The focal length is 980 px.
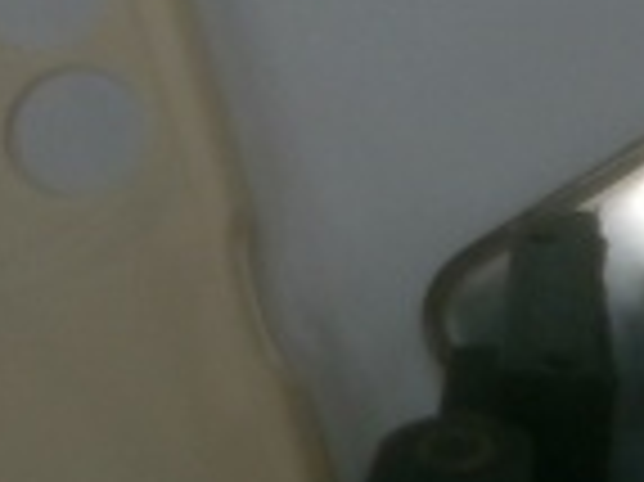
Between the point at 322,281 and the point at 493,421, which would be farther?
the point at 322,281

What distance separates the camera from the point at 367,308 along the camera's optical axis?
4.98 inches

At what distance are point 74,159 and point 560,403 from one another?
0.081m

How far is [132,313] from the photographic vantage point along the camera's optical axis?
0.131m

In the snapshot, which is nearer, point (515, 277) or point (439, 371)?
point (515, 277)

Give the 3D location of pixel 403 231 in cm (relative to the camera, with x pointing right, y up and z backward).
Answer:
(1.1, 0.1, -12.6)

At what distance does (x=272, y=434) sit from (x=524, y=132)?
49mm

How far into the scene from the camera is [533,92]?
12.4 centimetres

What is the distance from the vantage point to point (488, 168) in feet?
0.410

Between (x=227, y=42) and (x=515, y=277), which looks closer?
(x=515, y=277)

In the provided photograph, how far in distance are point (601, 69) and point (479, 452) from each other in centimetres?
6.9

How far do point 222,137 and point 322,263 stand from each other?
21mm

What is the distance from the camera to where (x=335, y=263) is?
0.420 feet

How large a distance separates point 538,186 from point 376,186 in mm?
21

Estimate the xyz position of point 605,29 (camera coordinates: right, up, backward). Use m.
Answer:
(0.037, 0.028, -0.123)

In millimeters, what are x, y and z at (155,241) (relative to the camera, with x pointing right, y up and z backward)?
(-20, 0, -132)

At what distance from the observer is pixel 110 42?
13.7cm

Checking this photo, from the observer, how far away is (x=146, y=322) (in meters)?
0.131

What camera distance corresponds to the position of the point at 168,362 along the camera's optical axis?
130mm

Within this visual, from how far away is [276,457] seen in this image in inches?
4.91
